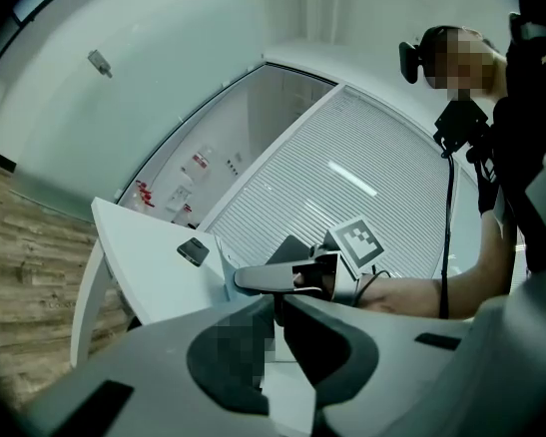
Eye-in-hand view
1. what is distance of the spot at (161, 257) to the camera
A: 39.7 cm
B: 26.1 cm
B: 26.1 cm
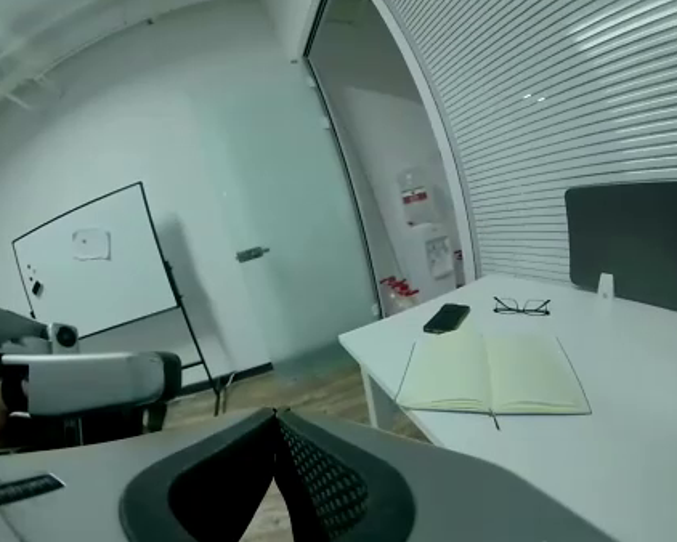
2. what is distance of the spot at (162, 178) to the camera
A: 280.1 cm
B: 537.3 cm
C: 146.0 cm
C: 146.0 cm
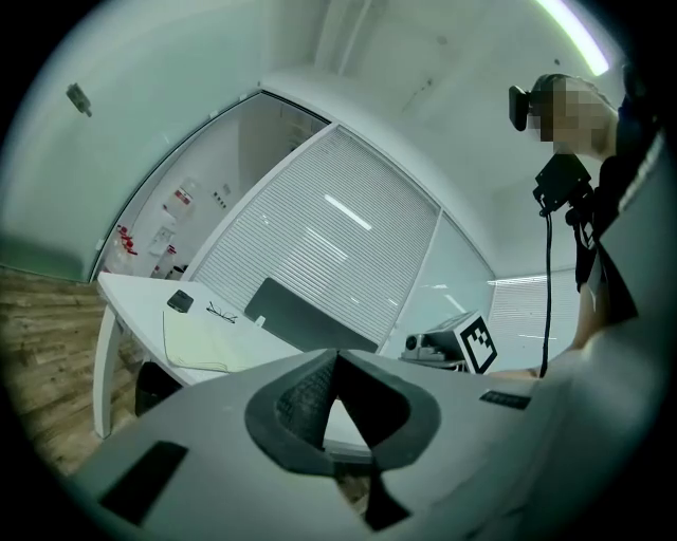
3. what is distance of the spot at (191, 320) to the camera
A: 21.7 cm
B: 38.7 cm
B: 38.7 cm
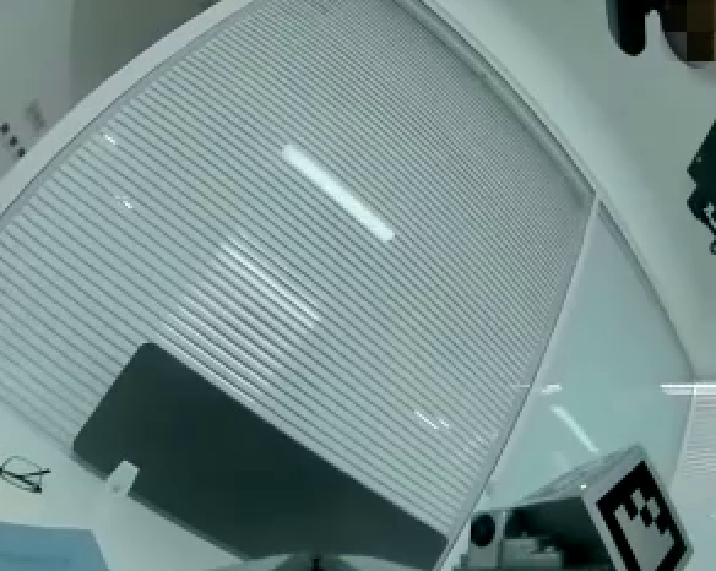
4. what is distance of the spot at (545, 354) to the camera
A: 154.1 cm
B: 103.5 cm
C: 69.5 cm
B: 103.5 cm
